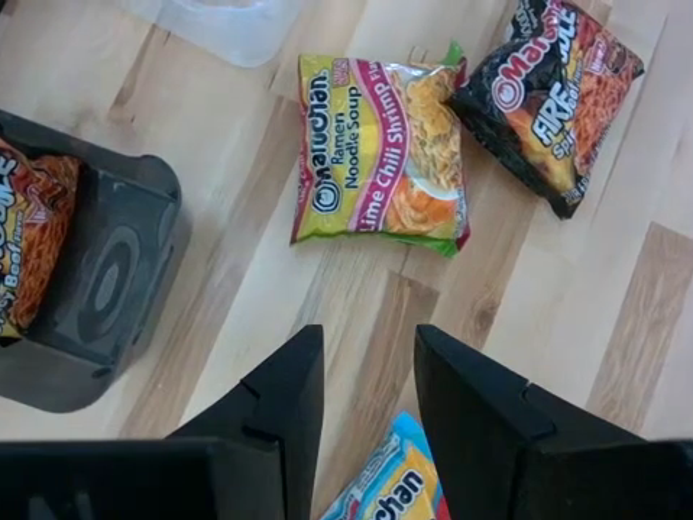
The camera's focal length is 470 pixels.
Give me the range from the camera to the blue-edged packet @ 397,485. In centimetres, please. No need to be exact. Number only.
29
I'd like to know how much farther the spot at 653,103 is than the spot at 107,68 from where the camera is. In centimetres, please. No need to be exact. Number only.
6
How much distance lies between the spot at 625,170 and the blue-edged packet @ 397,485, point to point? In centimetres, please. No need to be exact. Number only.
29
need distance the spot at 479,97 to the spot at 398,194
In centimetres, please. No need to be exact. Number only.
8
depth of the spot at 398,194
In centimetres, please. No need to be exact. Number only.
30
